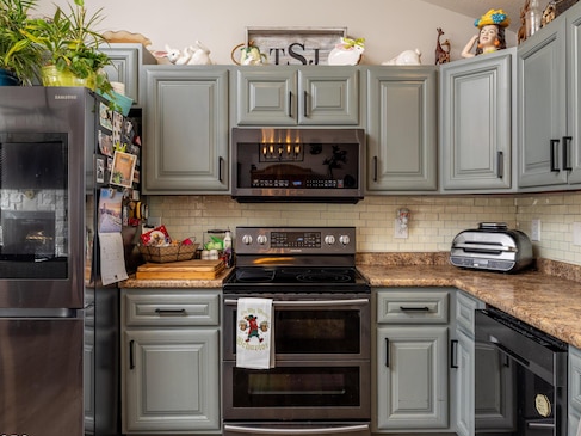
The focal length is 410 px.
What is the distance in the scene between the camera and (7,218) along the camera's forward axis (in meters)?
1.72

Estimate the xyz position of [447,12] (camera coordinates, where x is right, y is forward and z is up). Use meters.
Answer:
(1.02, 2.57, 1.33)

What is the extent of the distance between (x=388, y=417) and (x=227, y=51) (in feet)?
7.67

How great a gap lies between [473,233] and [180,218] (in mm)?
1799

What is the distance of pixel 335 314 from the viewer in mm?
2045

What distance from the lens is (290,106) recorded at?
2295 millimetres

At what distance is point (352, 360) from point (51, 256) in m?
1.45

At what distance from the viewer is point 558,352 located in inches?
47.5

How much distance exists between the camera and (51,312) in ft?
5.78

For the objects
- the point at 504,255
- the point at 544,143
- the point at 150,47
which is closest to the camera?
the point at 544,143

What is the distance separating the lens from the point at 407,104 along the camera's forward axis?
230cm

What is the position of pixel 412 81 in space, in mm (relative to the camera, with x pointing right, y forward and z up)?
(700, 2295, 781)

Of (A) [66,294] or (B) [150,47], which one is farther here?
(B) [150,47]

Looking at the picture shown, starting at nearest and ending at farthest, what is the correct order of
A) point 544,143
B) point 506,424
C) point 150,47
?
point 506,424
point 544,143
point 150,47

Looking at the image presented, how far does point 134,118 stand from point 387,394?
2034mm

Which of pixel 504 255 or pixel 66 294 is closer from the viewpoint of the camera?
pixel 66 294

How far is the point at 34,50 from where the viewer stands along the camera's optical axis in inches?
74.1

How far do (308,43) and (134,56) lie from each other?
3.41 feet

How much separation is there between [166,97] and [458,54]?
1847 millimetres

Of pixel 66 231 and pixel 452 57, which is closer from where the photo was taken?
pixel 66 231

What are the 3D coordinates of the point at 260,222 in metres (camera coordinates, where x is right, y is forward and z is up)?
(-0.19, 2.64, -0.03)

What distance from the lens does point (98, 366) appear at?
1.89 metres

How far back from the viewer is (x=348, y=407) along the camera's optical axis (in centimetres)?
203
